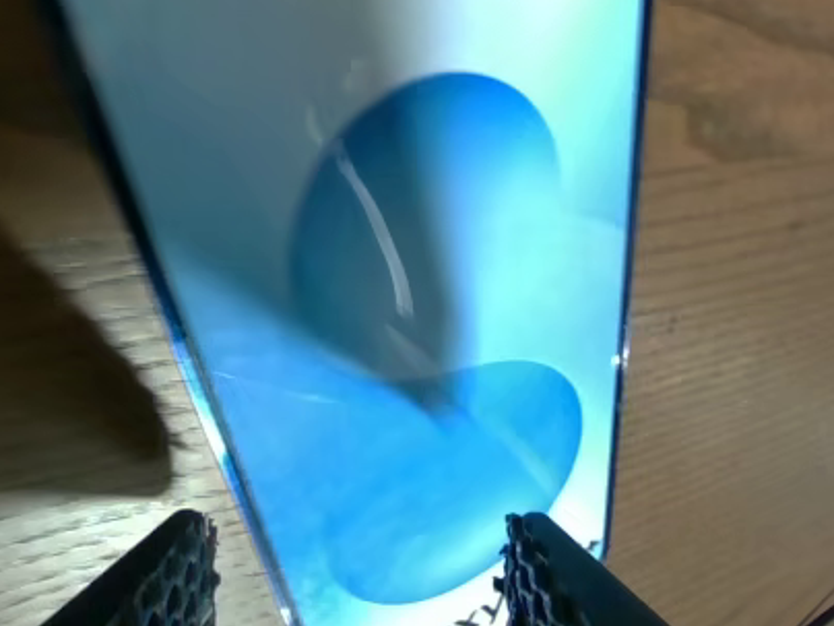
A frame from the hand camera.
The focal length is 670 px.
[INFO] the phone lateral offset from jaws: Right: 0.1 cm.
[INFO] the phone camera range: 8.0 cm.
[INFO] Wrist image vertical direction from the tool axis for the phone: Up.
